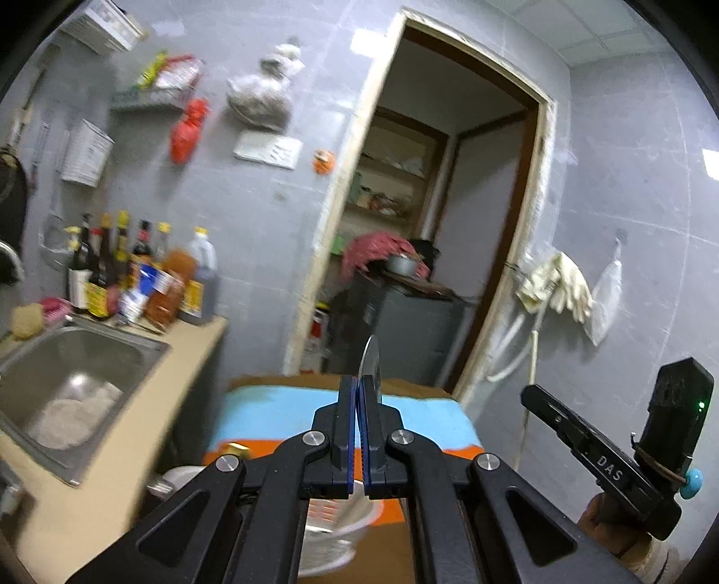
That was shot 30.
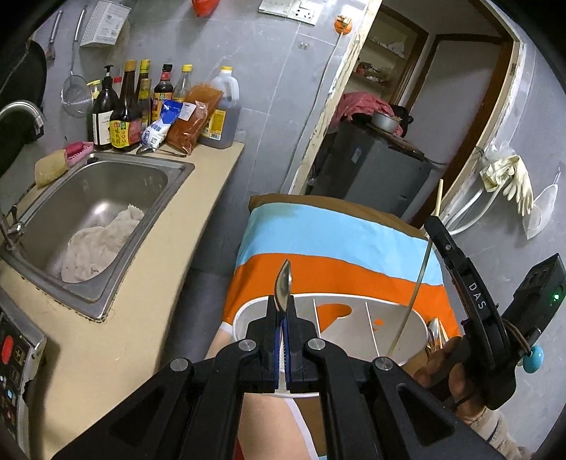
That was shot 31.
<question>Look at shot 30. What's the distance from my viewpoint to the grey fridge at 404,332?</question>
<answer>132.3 centimetres</answer>
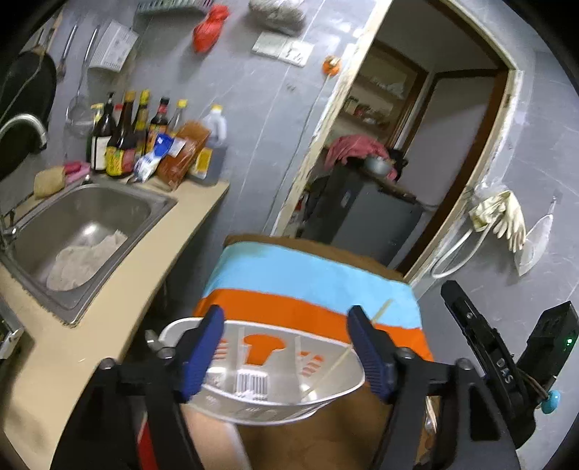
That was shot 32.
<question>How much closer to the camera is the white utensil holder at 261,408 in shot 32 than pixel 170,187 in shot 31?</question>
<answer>24.9 centimetres</answer>
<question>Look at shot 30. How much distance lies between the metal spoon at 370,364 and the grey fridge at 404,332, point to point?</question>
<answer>121.4 centimetres</answer>
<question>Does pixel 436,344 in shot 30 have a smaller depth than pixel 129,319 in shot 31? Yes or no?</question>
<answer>no</answer>
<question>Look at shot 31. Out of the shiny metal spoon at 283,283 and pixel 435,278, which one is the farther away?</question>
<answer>pixel 435,278</answer>
